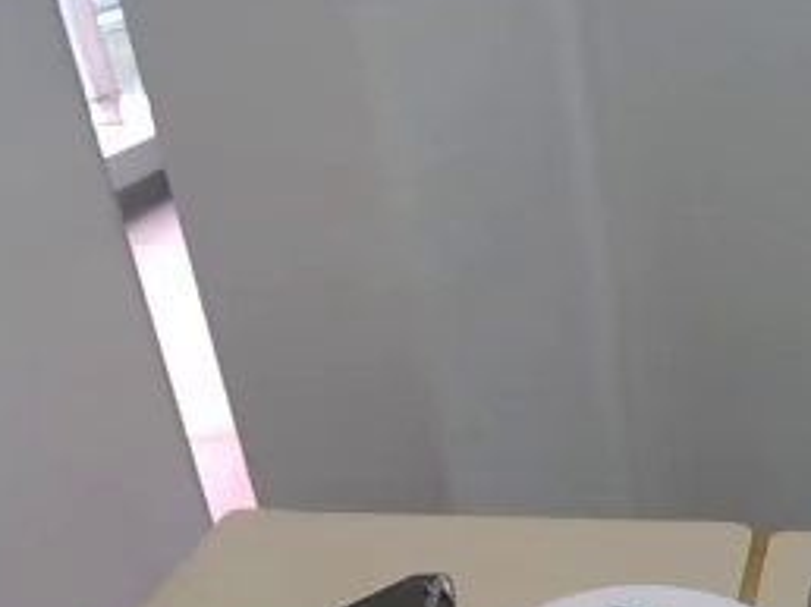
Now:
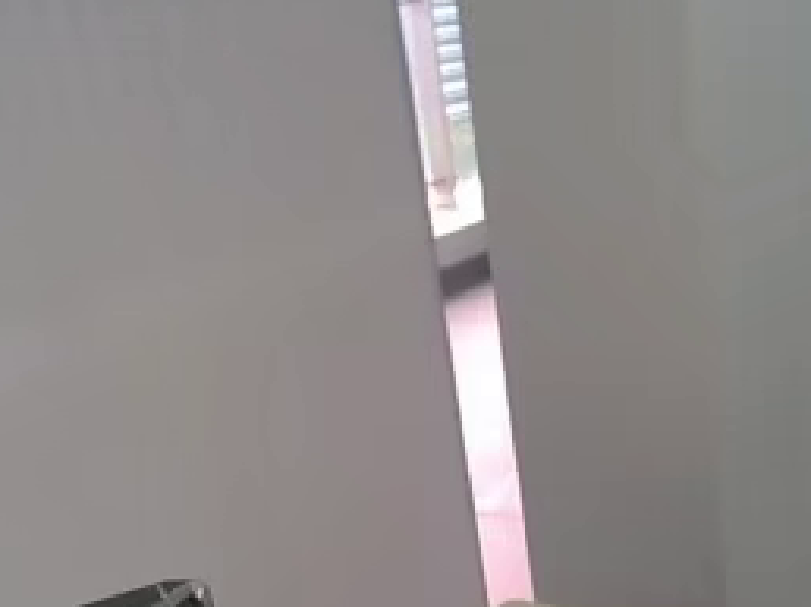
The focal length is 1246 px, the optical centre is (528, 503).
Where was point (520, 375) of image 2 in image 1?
[214, 288]
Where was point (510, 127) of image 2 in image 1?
[169, 34]
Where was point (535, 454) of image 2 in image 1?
[241, 365]
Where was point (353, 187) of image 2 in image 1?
[9, 108]
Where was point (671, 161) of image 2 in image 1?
[336, 59]
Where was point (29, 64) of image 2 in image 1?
out of view
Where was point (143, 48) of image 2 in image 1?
out of view
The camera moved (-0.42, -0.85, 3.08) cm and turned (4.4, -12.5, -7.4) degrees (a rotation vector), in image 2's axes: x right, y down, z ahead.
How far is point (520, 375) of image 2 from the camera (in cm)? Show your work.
Same point in image 1: (214, 288)
Lens distortion: small
Corrected for the turn = (214, 288) rotated by (-4.4, 12.5, 7.4) degrees = (516, 370)
Parallax in y = 370 − 375 = -5 px, too small to triangulate
Estimated depth ≈ 99.8 cm
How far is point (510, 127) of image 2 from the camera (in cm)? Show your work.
Same point in image 1: (169, 34)
Lens distortion: small
Corrected for the turn = (169, 34) rotated by (-4.4, 12.5, 7.4) degrees = (508, 131)
Parallax in y = 131 − 127 = 4 px, too small to triangulate
Estimated depth ≈ 89.8 cm
